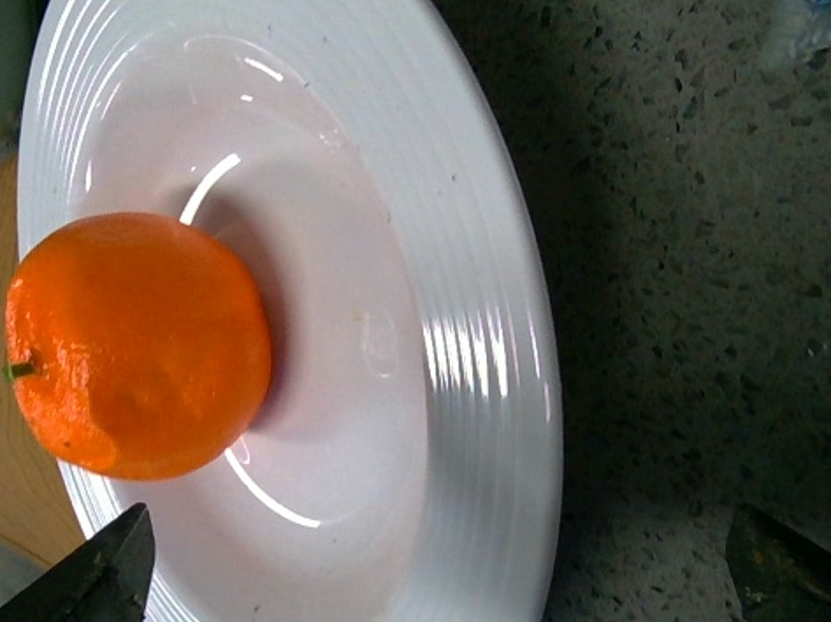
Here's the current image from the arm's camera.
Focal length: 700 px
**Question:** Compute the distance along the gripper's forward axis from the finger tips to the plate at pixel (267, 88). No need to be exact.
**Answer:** Ignoring sideways offset, the plate at pixel (267, 88) is ahead of the fingertips along the tool axis by 10 centimeters.

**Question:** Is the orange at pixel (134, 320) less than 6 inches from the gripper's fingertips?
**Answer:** yes

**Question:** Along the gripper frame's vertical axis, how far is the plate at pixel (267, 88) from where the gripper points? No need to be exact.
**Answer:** The up/down move of the end effector in its own frame that lines it up with the plate at pixel (267, 88) is 4 centimeters up.

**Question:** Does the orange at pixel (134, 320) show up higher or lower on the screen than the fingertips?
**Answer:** In the picture, the orange at pixel (134, 320) appears higher than the fingertips.

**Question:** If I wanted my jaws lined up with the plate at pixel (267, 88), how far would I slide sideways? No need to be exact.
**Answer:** The lateral shift required before the jaws line up with the plate at pixel (267, 88) is 3 centimeters to the left.

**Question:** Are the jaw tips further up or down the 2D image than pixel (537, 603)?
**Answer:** The jaw tips are further up in the 2D image.

